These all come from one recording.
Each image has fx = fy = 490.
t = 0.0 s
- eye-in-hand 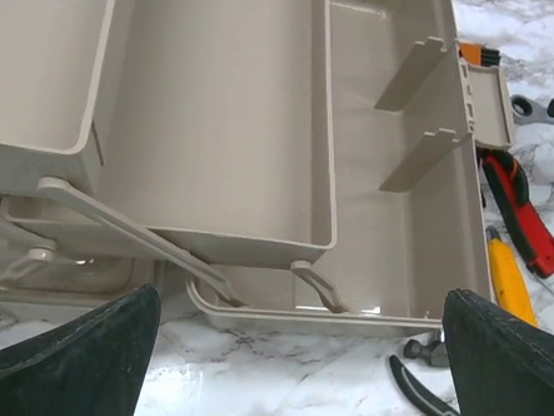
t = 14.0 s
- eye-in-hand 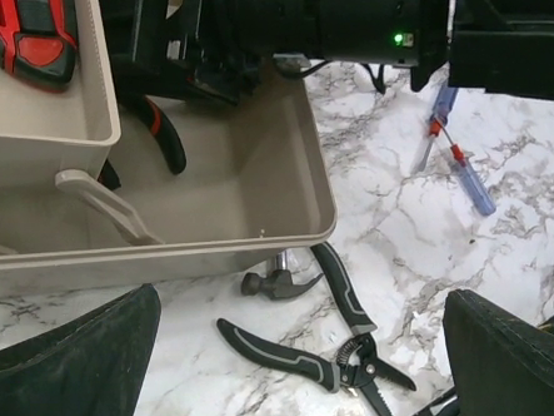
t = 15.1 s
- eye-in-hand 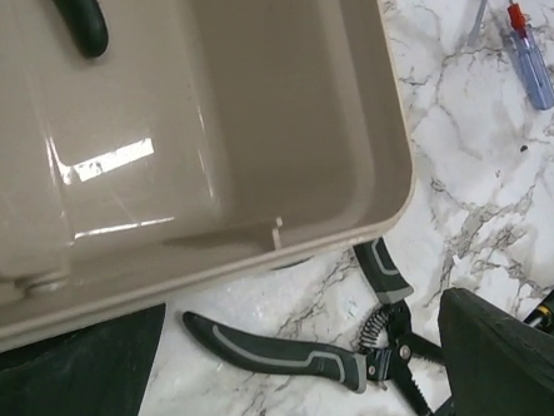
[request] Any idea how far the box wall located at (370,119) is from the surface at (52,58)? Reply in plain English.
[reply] Approximately 0.133 m.
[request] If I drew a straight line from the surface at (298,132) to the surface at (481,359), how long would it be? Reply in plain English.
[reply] Best guess: 0.111 m.
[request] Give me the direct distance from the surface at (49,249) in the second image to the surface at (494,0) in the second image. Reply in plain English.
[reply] Close to 0.289 m.
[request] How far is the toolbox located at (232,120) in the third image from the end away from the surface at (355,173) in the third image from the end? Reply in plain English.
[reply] It comes to 0.202 m.
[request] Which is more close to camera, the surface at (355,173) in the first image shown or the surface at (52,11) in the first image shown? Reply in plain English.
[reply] The surface at (52,11) in the first image shown is nearer.
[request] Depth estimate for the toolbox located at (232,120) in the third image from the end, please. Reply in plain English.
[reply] The toolbox located at (232,120) in the third image from the end sits about 0.321 m away.
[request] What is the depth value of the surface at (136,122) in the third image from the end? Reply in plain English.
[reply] Estimated at 0.304 m.
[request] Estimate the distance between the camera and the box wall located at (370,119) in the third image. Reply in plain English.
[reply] 0.159 m from the camera.
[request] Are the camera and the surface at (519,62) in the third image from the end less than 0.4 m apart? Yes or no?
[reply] no
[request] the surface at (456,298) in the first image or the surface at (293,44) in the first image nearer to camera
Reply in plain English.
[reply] That's the surface at (456,298) in the first image.
